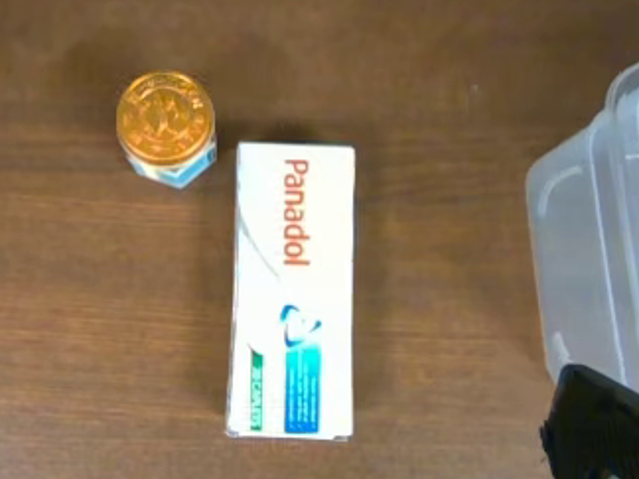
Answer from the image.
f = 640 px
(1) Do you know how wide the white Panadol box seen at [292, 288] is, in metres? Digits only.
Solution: 0.048
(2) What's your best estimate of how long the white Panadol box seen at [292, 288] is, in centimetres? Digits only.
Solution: 11.9
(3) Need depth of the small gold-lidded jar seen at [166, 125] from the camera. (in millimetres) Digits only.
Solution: 256
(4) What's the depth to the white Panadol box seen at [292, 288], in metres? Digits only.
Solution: 0.262
